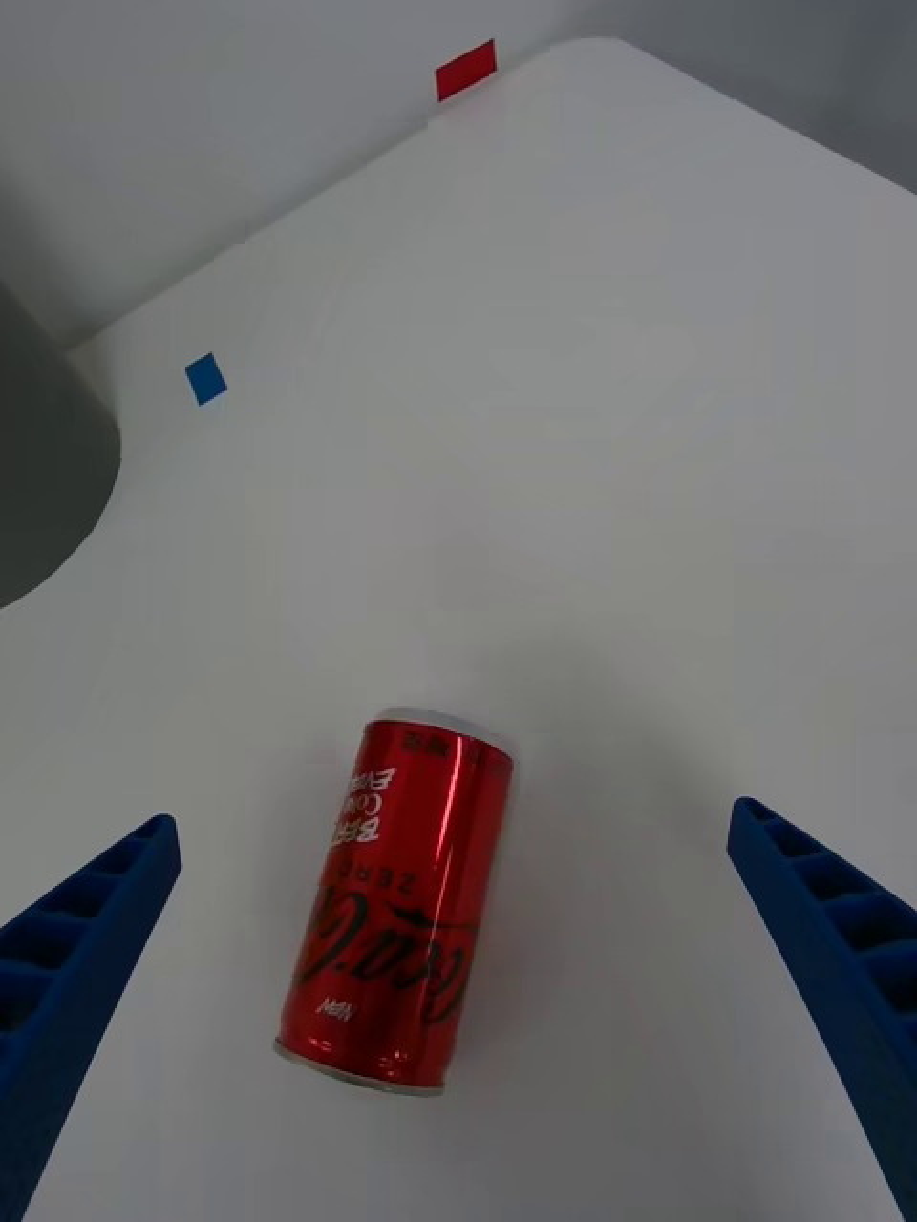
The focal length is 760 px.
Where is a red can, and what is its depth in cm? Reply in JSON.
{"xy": [383, 965], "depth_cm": 20.8}
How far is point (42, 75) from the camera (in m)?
0.383
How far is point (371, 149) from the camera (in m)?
0.487
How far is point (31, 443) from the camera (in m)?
0.352
